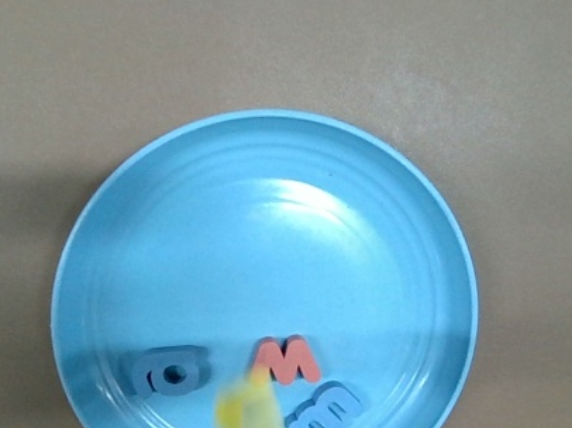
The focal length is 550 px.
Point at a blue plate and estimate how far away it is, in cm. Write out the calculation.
Position in the image: (251, 227)
Opposite edges: (62, 382), (464, 242)
Apparent size = √((464 - 62)² + (382 - 242)²) = 426 px
Actual size ≈ 19.7 cm
Depth = focal length · actual size / apparent size = 550 · 19.7 / 426 = 25.4 cm
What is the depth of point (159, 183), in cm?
24.8
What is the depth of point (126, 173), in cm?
23.5
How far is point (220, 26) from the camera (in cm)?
25.0
